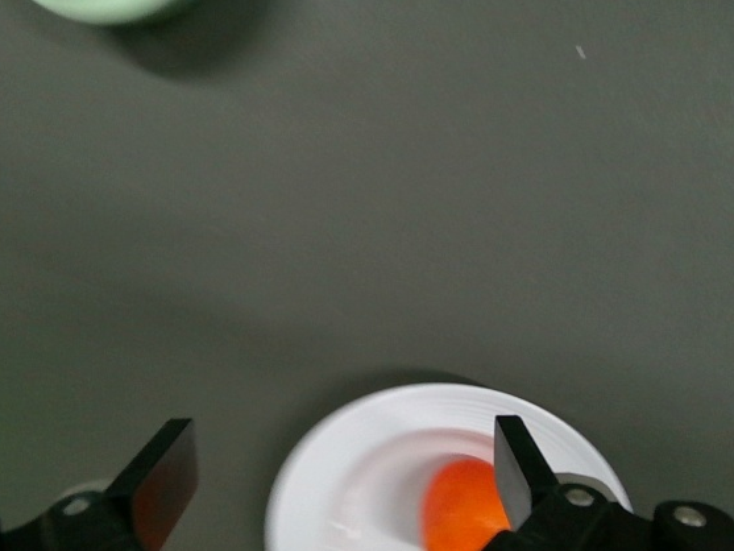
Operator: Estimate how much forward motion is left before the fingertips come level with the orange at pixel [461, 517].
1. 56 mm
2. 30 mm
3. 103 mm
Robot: 3
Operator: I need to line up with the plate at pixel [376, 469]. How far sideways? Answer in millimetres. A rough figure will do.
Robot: Right: 8 mm
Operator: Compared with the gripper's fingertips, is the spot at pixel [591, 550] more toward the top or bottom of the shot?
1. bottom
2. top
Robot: 1
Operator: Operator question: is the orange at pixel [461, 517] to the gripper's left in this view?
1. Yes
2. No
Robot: 2
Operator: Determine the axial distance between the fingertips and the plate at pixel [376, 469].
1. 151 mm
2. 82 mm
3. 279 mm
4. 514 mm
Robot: 1
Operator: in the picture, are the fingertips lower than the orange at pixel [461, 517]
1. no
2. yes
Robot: 1
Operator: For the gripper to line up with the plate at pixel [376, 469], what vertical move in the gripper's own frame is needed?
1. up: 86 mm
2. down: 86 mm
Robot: 2
